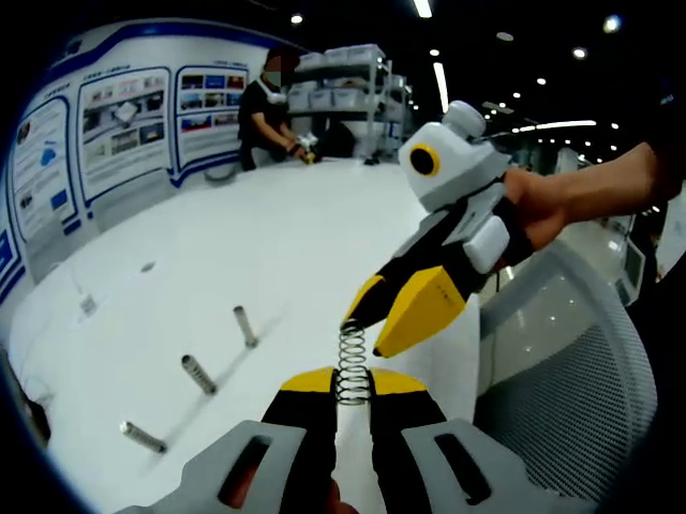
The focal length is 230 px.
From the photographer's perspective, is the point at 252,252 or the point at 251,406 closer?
the point at 251,406

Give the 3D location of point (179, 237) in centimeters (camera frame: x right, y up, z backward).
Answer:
(-42.3, 6.4, -46.1)

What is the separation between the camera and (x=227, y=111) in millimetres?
1822

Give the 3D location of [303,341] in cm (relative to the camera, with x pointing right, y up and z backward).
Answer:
(-5.0, -9.1, -25.0)

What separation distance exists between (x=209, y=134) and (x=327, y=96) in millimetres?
1356

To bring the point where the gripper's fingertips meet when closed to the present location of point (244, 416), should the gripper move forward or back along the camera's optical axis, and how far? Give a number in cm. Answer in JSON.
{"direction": "forward", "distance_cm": 4.8}

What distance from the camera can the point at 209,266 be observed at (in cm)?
36.5

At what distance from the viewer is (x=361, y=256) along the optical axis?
41.5 centimetres

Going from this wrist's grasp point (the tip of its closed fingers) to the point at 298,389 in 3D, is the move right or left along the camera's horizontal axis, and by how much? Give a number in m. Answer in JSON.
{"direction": "left", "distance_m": 0.023}

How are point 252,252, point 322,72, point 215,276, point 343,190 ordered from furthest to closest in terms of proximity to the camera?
point 322,72 > point 343,190 > point 252,252 > point 215,276

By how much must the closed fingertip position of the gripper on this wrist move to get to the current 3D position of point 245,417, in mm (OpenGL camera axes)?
(-98, -87, -47)

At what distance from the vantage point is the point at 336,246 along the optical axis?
442 mm

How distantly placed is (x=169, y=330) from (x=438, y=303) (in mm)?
323

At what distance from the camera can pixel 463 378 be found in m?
0.205

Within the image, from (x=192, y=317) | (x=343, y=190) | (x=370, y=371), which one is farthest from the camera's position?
(x=343, y=190)

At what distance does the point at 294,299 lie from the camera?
0.311 metres

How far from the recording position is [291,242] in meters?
0.450

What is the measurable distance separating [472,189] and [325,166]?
4.266 ft

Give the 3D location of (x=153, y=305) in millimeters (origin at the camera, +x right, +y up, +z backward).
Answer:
(-311, -70, -264)

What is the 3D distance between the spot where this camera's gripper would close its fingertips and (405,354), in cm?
14.5

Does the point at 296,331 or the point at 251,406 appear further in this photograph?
the point at 296,331

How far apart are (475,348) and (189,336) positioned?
1.199ft

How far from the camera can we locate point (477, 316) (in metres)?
0.286

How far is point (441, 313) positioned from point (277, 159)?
162.4 centimetres

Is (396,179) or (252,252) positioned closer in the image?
(252,252)

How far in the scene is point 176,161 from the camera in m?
1.543

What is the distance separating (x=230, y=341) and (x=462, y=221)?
0.268m
